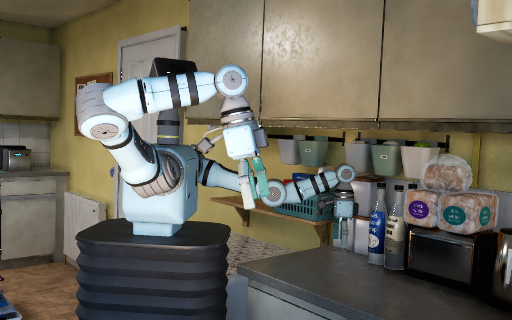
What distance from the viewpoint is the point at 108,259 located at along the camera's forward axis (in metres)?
1.198

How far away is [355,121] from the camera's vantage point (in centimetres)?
165.3

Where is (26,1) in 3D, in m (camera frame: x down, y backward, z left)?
(-1.340, -3.924, 1.940)

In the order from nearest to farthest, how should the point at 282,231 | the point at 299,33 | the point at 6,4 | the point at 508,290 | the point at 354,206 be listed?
1. the point at 508,290
2. the point at 354,206
3. the point at 299,33
4. the point at 282,231
5. the point at 6,4

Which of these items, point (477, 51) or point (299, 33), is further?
point (299, 33)

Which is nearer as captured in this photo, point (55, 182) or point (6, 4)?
point (6, 4)

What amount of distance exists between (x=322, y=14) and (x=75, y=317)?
2775 mm

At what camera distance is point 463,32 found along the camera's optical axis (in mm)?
1354

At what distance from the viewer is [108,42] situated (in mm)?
3923

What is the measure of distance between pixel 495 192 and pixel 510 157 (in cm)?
12.8

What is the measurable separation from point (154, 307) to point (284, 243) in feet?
4.093

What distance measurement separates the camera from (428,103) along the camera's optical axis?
1437 mm

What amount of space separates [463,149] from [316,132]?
0.704m

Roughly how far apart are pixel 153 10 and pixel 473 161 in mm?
2524

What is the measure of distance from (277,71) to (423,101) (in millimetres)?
678

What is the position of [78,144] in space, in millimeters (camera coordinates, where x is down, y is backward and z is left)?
(-149, -4449, 1701)

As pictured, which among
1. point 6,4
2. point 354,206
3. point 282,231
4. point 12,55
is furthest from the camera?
point 12,55

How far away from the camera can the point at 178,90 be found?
827 mm

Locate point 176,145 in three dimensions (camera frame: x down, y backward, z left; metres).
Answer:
(-0.041, -1.302, 0.223)

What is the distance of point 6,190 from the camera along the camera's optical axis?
13.964ft

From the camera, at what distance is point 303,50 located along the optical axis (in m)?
1.826

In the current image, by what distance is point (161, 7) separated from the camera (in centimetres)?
326.3

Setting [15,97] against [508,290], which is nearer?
[508,290]
